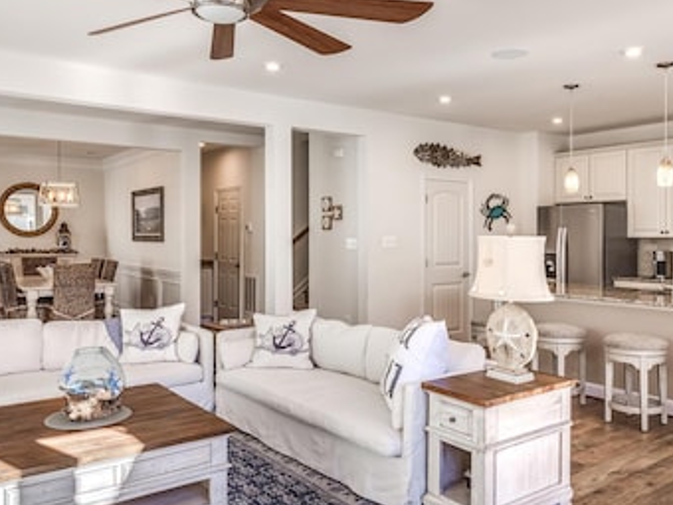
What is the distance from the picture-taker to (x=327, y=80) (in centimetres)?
526

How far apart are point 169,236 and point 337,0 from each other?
6.25m

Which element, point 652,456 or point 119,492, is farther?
point 652,456

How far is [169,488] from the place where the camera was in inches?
108

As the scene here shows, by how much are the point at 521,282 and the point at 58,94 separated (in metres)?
3.70

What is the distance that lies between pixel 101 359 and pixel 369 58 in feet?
9.19

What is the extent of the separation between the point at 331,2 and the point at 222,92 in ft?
10.3

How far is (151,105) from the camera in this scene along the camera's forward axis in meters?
5.24

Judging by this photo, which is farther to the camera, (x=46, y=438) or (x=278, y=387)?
(x=278, y=387)

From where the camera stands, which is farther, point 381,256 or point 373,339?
point 381,256

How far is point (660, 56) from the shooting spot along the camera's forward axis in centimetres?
444

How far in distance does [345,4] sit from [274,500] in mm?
2394

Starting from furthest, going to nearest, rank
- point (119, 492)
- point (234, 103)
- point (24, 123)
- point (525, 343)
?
point (24, 123) > point (234, 103) > point (525, 343) > point (119, 492)

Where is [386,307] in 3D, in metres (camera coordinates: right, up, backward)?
(0.53, -0.58, -6.58)

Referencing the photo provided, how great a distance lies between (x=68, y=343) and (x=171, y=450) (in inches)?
82.4

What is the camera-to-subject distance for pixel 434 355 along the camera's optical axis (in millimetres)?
3266

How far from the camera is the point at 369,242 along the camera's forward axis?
6439 millimetres

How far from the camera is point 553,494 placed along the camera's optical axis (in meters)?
3.03

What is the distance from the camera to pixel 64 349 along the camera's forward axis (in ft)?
14.6

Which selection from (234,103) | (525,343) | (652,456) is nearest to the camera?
(525,343)

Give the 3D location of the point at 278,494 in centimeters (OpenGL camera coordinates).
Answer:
(-31, -128, -331)

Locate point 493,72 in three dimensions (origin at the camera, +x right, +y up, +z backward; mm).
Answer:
(1224, 1389, -4931)

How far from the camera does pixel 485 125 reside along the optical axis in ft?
23.8
